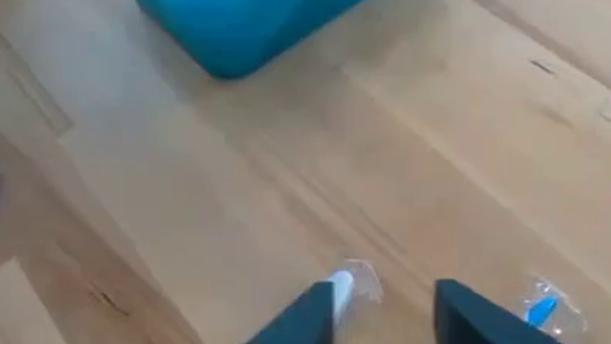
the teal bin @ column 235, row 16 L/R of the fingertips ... Left.
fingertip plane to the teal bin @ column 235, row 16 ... 154 mm.
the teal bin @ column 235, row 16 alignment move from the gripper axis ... Left by 61 mm, then up by 59 mm.
